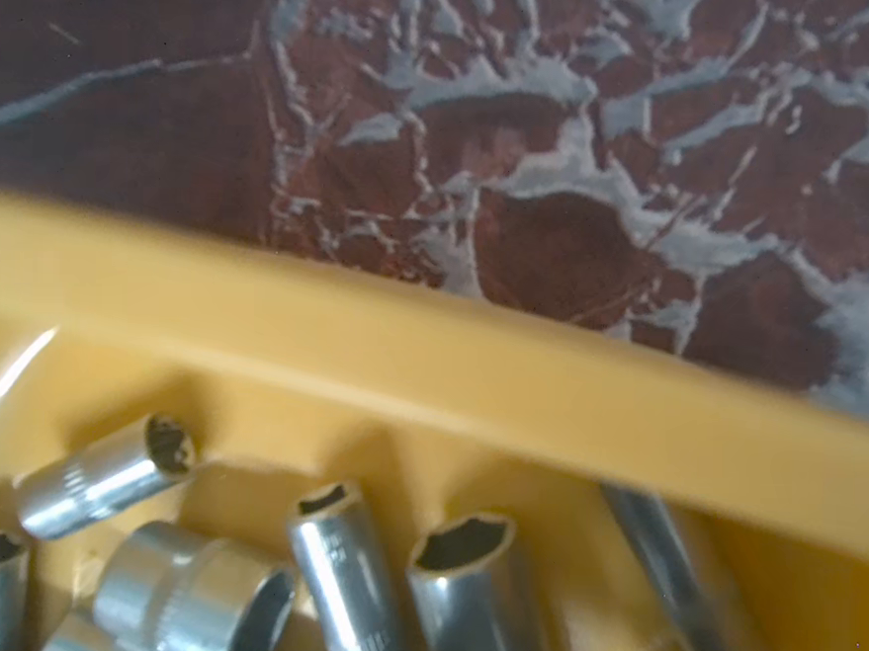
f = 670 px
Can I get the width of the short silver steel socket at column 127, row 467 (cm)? 1 centimetre
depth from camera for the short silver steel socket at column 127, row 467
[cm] 10 centimetres
